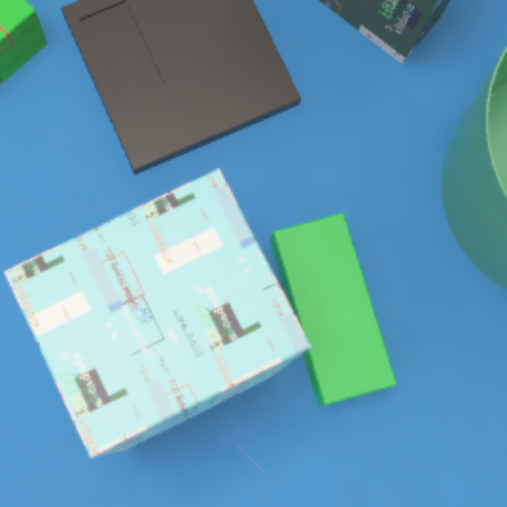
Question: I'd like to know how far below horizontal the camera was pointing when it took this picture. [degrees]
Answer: Roughly 79 degrees

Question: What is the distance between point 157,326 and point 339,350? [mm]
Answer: Roughly 185 mm

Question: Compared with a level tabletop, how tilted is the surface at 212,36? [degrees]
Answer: Roughly 0 degrees

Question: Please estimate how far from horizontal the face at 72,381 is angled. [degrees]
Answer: Roughly 0 degrees

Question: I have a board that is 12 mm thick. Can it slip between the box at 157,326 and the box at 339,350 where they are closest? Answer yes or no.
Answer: Yes

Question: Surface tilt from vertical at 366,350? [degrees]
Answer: Roughly 90 degrees

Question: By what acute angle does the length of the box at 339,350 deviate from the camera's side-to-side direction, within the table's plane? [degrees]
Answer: Roughly 74 degrees

